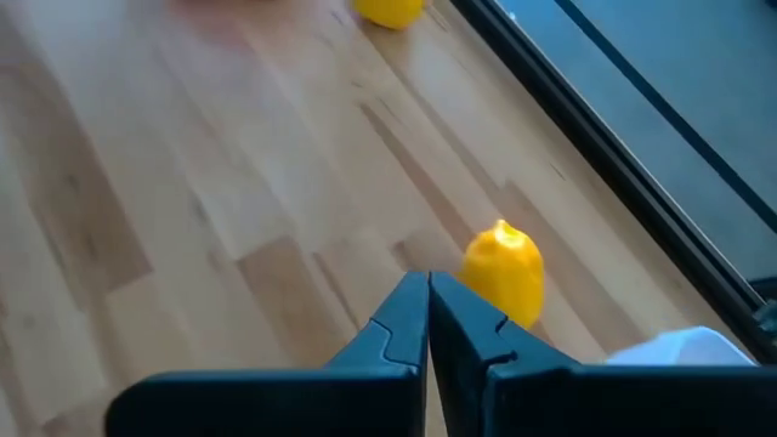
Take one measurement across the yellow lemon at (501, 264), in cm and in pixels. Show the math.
Real size ~ 5.3 cm
Endpoints: (472, 242), (543, 296)
Size in the image = sqrt((543 - 472)**2 + (296 - 242)**2) = 89 px
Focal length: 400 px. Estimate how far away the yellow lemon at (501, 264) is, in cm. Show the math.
Depth = focal length * real size / size in the image = 400 * 5.3 / 89 = 23.8 cm
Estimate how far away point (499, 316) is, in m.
0.077
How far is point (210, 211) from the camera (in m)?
0.261
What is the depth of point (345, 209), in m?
0.277
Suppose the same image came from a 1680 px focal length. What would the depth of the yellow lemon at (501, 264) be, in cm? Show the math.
Depth = focal length * real size / size in the image = 1680 * 5.3 / 89 = 100.0 cm
